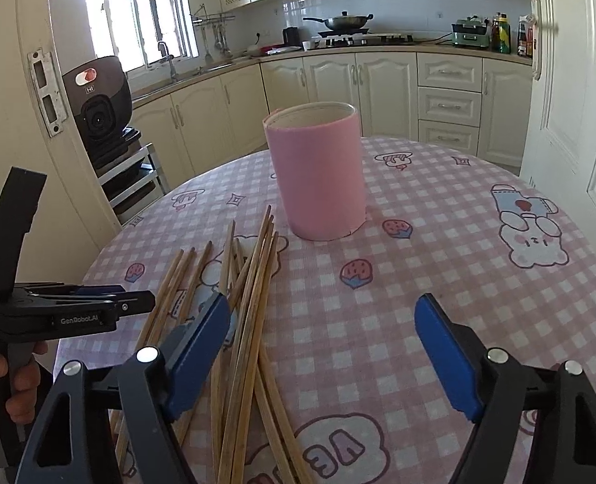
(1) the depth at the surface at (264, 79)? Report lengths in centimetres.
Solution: 201
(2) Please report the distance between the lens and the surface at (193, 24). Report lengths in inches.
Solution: 73
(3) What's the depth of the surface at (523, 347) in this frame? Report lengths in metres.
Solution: 0.14
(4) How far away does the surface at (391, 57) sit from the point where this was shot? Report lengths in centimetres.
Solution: 143
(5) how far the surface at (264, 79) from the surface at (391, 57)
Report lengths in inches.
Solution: 40
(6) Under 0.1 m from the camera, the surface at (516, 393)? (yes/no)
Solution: Yes
